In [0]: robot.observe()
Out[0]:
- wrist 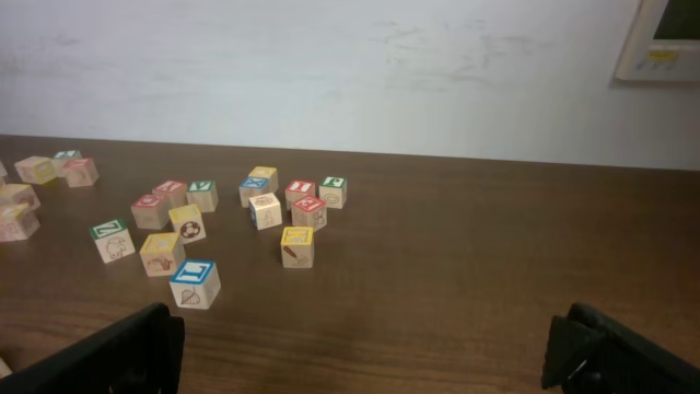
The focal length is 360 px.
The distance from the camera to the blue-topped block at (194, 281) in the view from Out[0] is 30.5 cm.
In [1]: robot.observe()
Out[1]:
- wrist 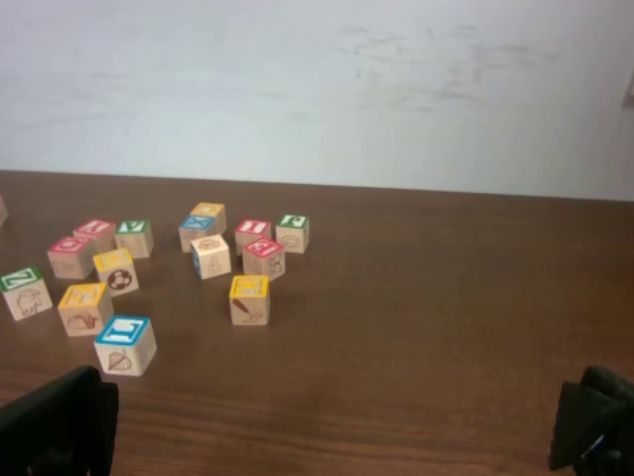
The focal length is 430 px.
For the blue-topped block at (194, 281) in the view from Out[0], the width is 4.3 cm.
